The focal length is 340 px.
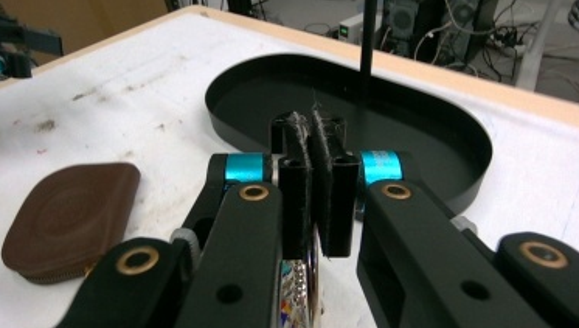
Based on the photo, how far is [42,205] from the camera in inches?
10.57

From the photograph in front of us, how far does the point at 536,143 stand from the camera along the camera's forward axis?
31.5 cm

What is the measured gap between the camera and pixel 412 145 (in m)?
0.32

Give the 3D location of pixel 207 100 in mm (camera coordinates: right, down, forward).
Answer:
(-91, -70, 368)

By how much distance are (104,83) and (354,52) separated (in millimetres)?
368

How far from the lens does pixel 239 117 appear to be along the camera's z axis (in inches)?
15.09

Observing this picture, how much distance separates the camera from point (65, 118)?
41.6cm

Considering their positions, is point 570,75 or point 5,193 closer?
point 5,193

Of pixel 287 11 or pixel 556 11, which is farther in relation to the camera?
pixel 287 11

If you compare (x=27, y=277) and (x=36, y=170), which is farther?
(x=36, y=170)

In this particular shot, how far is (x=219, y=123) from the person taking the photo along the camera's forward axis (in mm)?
337

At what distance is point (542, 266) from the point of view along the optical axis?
0.06 meters

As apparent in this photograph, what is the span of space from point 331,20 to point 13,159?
7.020ft

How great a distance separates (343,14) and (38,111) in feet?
7.08

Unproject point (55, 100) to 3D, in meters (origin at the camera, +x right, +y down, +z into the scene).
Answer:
(-0.327, -0.089, 0.454)

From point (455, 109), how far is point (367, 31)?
0.362ft

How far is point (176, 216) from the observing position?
0.938ft

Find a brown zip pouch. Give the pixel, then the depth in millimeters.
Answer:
(73, 215), 261 millimeters
